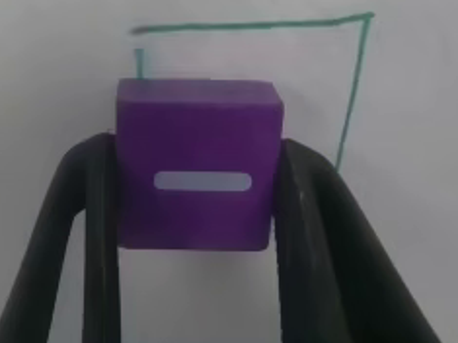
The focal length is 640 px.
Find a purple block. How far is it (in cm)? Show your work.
Position in the image: (197, 123)
Endpoints: (198, 80), (198, 248)
Span in the image = 248 - 80 = 168 px
Actual span: about 3.2 cm
Distance from the camera = focal length * actual span / span in the image = 640 * 3.2 / 168 = 12.2 cm
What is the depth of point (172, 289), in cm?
15.1
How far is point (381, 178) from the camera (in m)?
0.139
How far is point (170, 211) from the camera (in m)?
0.122
